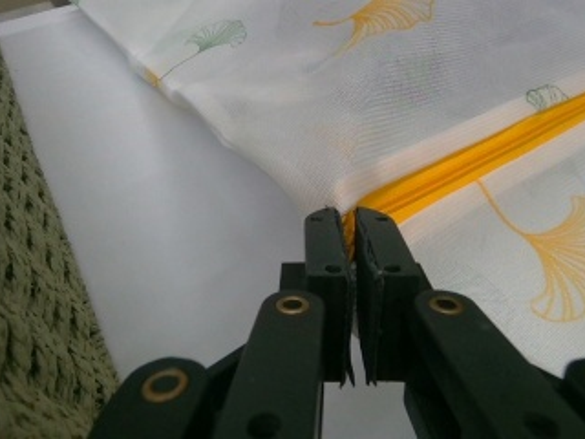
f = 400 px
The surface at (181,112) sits 24 cm from the camera.
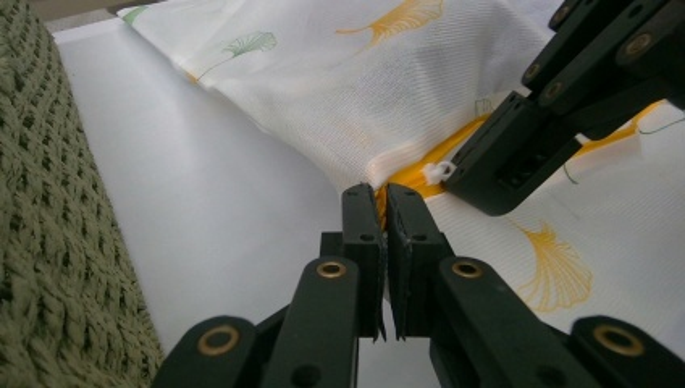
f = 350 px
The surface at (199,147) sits 22 cm from the camera.
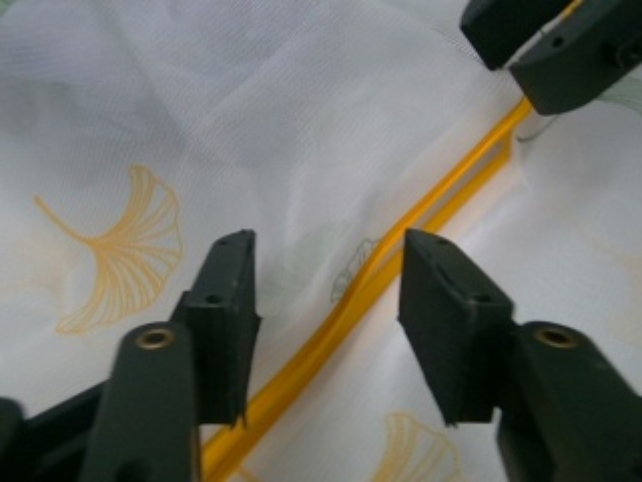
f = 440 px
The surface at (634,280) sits 15 cm from the camera.
